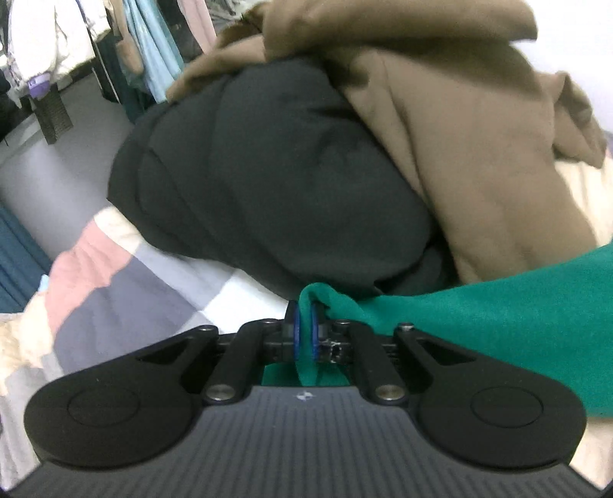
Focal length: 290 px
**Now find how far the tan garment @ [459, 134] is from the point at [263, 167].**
roughly 146 millimeters

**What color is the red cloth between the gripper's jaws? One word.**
Green

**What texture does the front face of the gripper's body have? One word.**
Ridged

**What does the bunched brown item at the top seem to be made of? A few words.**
Soft fabric

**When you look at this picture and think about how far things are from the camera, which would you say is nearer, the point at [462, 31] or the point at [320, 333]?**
the point at [320, 333]

